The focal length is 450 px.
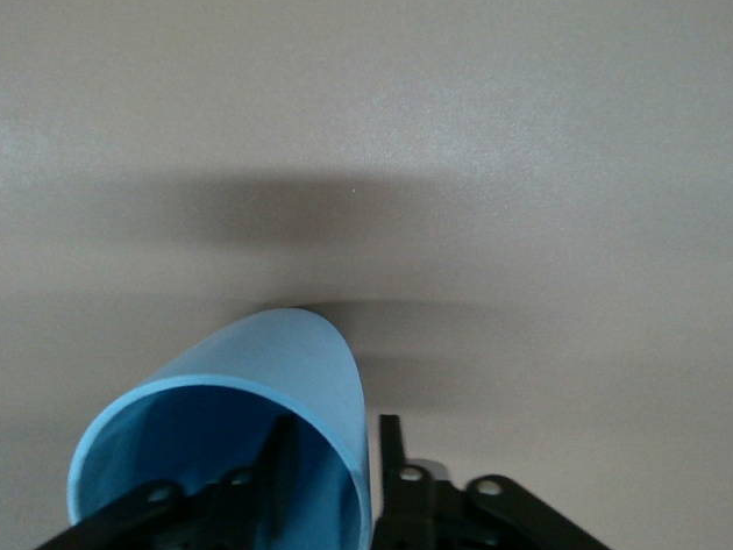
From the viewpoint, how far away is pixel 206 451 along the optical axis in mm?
177

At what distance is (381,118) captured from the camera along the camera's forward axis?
199mm

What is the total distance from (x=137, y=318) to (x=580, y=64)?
234 millimetres

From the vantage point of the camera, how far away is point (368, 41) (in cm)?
19.2

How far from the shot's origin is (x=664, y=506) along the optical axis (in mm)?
231

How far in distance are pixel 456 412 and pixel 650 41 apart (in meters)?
0.187

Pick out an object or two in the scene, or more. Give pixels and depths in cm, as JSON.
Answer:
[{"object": "cup", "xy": [283, 356], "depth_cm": 13.4}]

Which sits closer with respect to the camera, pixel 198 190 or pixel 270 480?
pixel 270 480

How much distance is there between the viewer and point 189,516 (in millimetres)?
109

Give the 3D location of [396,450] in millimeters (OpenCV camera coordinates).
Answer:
(9, 52, 133)

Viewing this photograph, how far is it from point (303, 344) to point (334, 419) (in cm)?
4.2

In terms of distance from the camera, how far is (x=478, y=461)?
230 mm

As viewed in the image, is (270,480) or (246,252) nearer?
(270,480)

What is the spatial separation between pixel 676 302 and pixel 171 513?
0.223 meters

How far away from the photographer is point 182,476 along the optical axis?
15.9cm

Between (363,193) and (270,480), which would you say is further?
(363,193)

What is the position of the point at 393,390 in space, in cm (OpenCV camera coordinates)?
(1.3, 5.7, 22.4)

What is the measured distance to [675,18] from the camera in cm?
18.6
